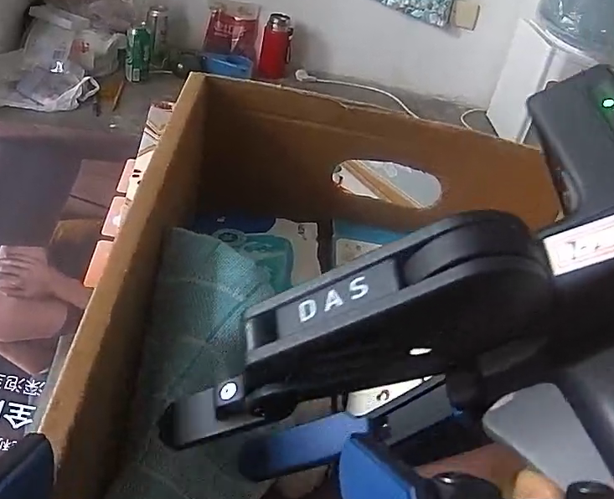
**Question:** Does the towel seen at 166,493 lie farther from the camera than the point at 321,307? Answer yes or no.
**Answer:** yes

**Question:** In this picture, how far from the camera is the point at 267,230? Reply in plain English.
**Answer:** From where the picture was taken, the point at 267,230 is about 39.3 cm away.

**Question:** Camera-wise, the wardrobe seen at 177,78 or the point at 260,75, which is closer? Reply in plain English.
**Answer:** I can't find the wardrobe in this picture.

